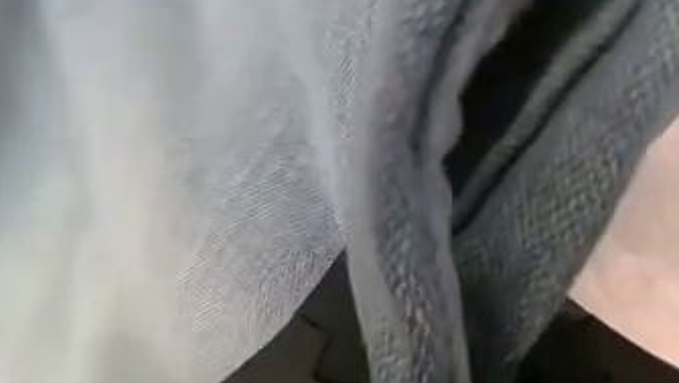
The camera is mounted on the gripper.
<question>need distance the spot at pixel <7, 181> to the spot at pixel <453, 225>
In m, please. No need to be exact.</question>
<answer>0.27 metres</answer>
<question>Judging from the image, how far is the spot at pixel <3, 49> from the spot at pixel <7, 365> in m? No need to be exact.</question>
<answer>0.14 metres</answer>
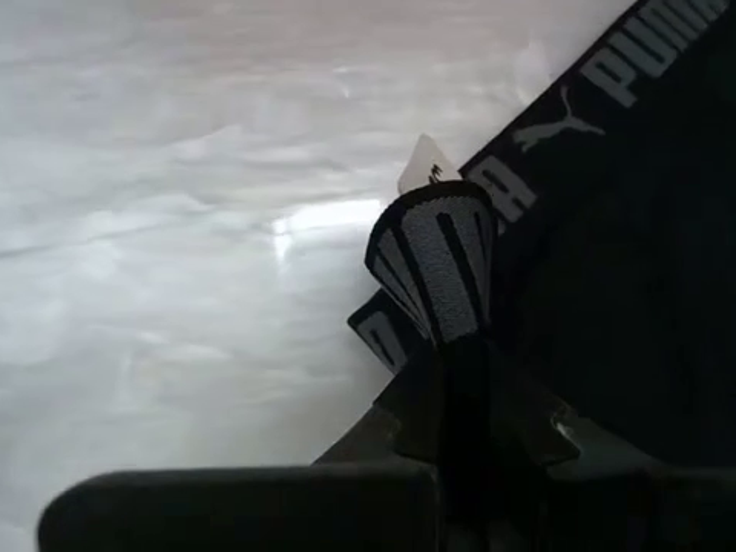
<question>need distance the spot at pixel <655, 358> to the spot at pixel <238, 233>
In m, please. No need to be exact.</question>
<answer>0.16 metres</answer>
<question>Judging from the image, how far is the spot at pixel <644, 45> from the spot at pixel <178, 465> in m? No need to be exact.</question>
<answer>0.25 metres</answer>
